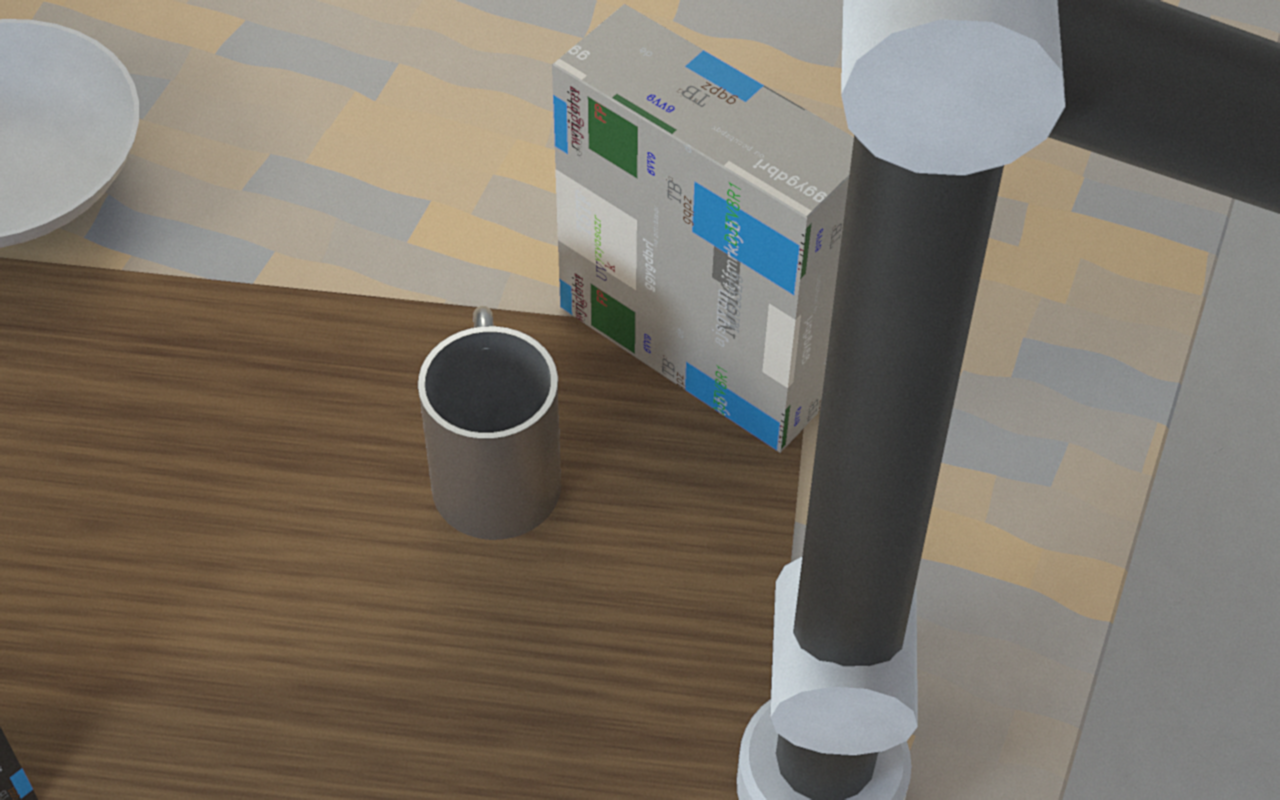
Question: How far from the camera would you say the mug near column 491, row 399 is? No need to be exact.
Answer: Approximately 110 centimetres.

Question: More than 200 centimetres between the camera and the box near column 699, row 220? True or false?
Answer: False.

Question: Which one is closer up, the spot at pixel column 1045, row 156 or the spot at pixel column 379, row 691?
Answer: The spot at pixel column 379, row 691.

Question: Find the depth of the spot at pixel column 799, row 796. No need to be exact.
Answer: Approximately 96 centimetres.

Question: How far are the box near column 699, row 220 and the mug near column 491, row 399 from each other? No need to be exact.
Answer: Approximately 16 centimetres.

Question: Compute the depth of the spot at pixel column 64, row 206 in camera coordinates. No need to be exact.
Answer: Approximately 121 centimetres.

